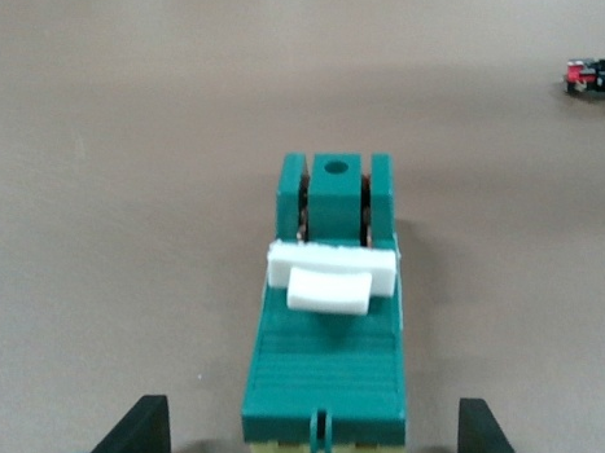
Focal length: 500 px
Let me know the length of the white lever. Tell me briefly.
Roughly 1.6 inches at its longest.

